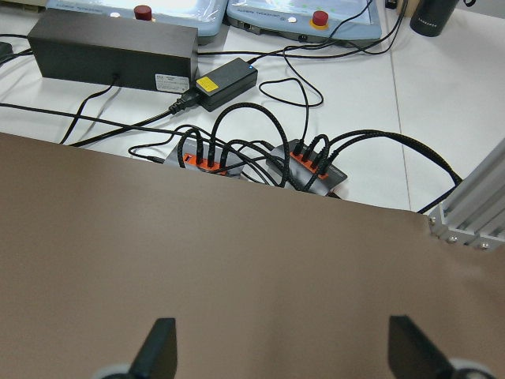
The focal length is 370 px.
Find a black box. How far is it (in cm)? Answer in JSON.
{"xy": [77, 46], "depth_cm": 49.3}
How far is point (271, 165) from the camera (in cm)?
46.5
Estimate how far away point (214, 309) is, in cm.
30.7
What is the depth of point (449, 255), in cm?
37.2
